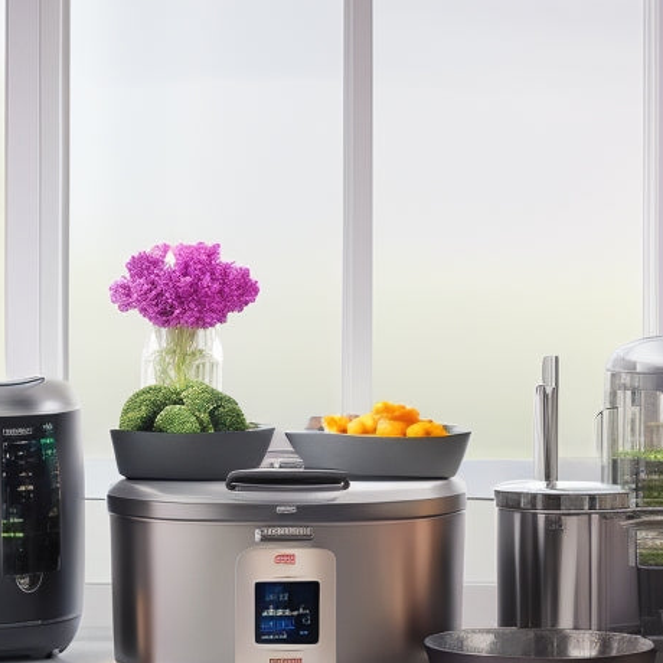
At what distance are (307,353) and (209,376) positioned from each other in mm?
297

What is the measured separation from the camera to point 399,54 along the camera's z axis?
6.96 feet

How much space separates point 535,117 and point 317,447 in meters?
0.72

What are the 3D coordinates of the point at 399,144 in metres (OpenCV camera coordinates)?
(0.11, -0.29, 2.12)

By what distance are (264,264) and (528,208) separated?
0.42m

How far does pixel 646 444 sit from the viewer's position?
1694 mm

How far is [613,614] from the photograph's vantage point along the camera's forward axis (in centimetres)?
160

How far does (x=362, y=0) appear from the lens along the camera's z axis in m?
2.10

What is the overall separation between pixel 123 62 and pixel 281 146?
28 cm

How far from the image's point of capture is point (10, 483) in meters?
1.69

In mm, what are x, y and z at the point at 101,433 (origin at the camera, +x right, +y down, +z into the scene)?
(-355, 157, 2120)

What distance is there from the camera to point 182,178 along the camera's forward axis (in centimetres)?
213

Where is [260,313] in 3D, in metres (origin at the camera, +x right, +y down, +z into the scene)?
(-0.11, -0.03, 2.13)

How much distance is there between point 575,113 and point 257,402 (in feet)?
2.20

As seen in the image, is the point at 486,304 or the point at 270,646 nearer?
the point at 270,646

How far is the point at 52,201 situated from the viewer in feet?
6.95

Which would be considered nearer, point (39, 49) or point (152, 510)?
point (152, 510)

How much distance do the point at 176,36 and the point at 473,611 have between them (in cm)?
99

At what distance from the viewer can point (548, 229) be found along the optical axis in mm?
2119

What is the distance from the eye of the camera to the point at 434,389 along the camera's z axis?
2113mm
